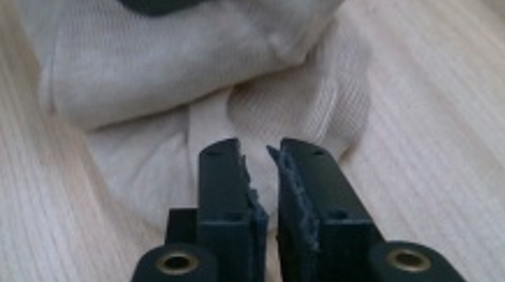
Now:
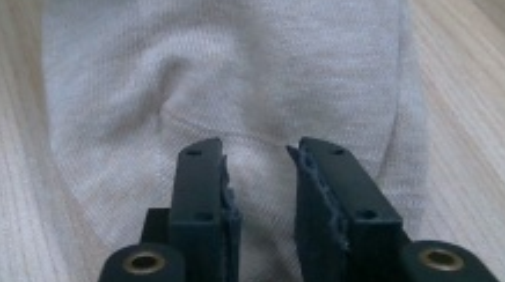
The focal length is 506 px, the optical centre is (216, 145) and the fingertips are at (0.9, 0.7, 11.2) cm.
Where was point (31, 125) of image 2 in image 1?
[27, 112]
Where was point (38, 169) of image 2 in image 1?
[35, 151]
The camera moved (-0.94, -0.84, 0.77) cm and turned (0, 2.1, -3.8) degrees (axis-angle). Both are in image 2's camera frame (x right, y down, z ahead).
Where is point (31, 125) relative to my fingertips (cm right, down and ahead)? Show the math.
Same point in image 1: (27, 112)
Lens distortion: small
Without the rotation = (27, 112) rotated by (0, -2.1, 3.8) degrees = (8, 98)
Shift in y = 98 − 125 = -27 px
Pixels from centre = 98 − 145 = -47 px
Depth = (focal length × move down − pixels from centre × move ahead) ÷ shift = (506 × (-0.84) − (-47) × 0.77) ÷ (-27) = (-425.04 − (-36.19)) ÷ (-27) = -388.85 ÷ (-27) = 14.4 cm
Right of the camera = (x − centre x) × depth ÷ focal length = (31 − 216) × 14.4 ÷ 506 = -5.3 cm
Down from the camera = (y − centre y) × depth ÷ focal length = (125 − 145) × 14.4 ÷ 506 = -0.6 cm
Offset = (right, down, depth) − fingertips = (-5.3, -0.6, 14.4) − (0.9, 0.7, 11.2) = (-6.2, -1.3, 3.2) cm
Between the fingers? no
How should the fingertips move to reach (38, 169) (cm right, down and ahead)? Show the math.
Same point in image 1: (35, 151)
Lens distortion: small
Without the rotation = (35, 151) rotated by (0, -2.1, 3.8) degrees = (14, 138)
Shift in y = 138 − 169 = -31 px
Pixels from centre = 138 − 145 = -7 px
Depth = (focal length × move down − pixels from centre × move ahead) ÷ shift = (506 × (-0.84) − (-7) × 0.77) ÷ (-31) = (-425.04 − (-5.39)) ÷ (-31) = -419.65 ÷ (-31) = 13.5 cm
Right of the camera = (x − centre x) × depth ÷ focal length = (38 − 216) × 13.5 ÷ 506 = -4.7 cm
Down from the camera = (y − centre y) × depth ÷ focal length = (169 − 145) × 13.5 ÷ 506 = 0.6 cm
Offset = (right, down, depth) − fingertips = (-4.7, 0.6, 13.5) − (0.9, 0.7, 11.2) = (-5.6, -0.1, 2.3) cm
Between the fingers? no
